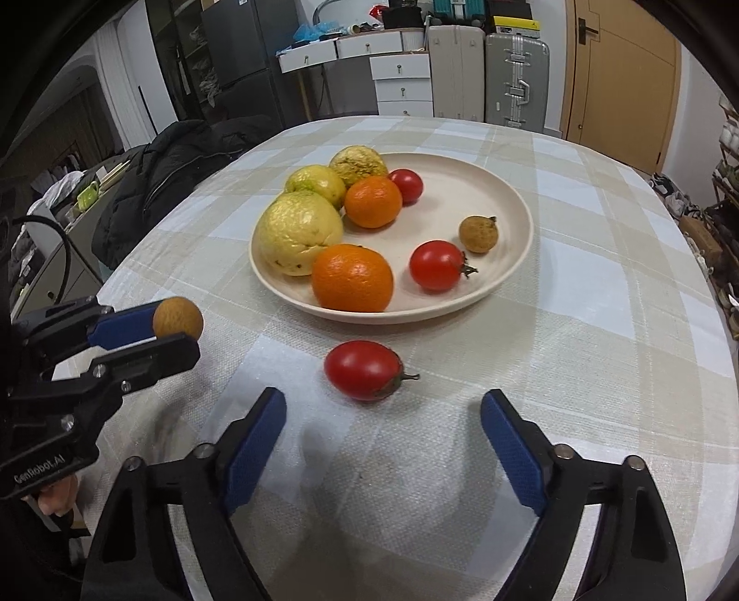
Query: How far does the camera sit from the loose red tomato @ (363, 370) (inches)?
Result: Approximately 4.5 inches.
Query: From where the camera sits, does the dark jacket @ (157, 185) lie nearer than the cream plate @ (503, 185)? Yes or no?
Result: No.
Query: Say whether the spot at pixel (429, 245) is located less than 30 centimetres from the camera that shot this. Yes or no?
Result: Yes.
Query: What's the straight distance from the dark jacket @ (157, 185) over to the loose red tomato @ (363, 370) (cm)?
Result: Approximately 80.4 centimetres.
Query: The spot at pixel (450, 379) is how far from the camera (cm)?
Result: Approximately 13.2 centimetres.
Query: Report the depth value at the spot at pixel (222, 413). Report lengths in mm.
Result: Approximately 131 millimetres.
